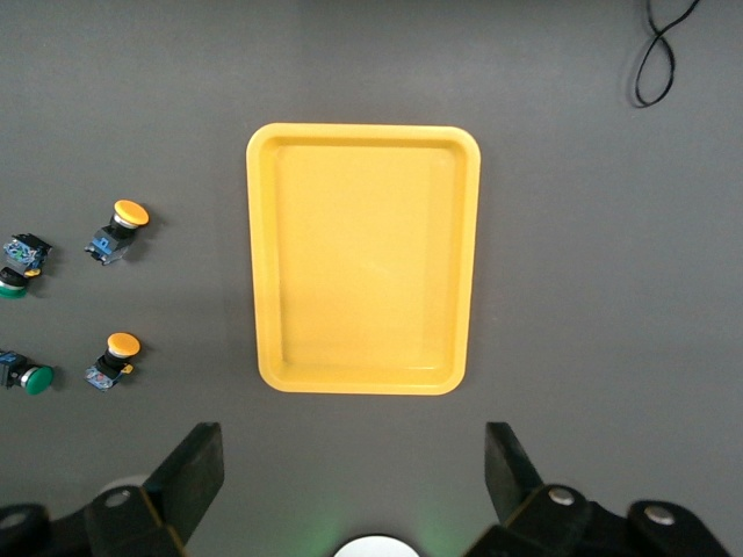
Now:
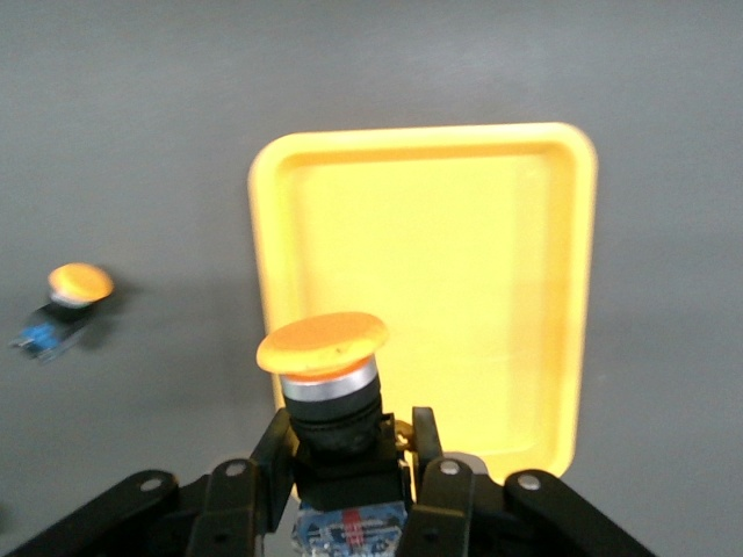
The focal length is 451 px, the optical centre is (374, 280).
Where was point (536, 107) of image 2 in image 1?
[446, 116]
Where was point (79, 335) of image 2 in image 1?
[126, 250]
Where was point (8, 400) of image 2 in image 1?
[76, 292]
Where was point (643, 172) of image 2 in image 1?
[525, 167]
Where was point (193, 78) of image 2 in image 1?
[214, 82]
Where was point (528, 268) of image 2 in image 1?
[438, 230]
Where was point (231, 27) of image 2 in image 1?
[241, 50]
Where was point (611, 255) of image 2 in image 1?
[500, 226]
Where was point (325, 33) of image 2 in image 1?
[303, 57]
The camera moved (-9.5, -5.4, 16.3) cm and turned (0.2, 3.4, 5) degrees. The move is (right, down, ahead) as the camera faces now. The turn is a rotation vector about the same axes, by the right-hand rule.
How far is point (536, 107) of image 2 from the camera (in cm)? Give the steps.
Match in image 1: (446, 116)
Lens distortion: small
Without the rotation = (446, 116) rotated by (-0.2, -3.4, -5) degrees = (404, 114)
Parallax in x = 404 - 536 = -132 px
Pixels from centre = 404 - 374 = 30 px
Depth = (focal length * move right - pixels from centre * move ahead) / parallax = (451 * (-9.5) - 30 * 16.3) / (-132) = (-4284.5 - 489) / (-132) = -4773.5 / (-132) = 36.2 cm
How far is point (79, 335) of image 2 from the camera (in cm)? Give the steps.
Match in image 1: (126, 250)
Lens distortion: small
Without the rotation = (126, 250) rotated by (-0.2, -3.4, -5) degrees = (88, 274)
Parallax in y = 274 - 335 = -61 px
Pixels from centre = 274 - 280 = -6 px
Depth = (focal length * move down - pixels from centre * move ahead) / parallax = (451 * (-5.4) - (-6) * 16.3) / (-61) = (-2435.4 - (-97.8)) / (-61) = -2337.6 / (-61) = 38.3 cm
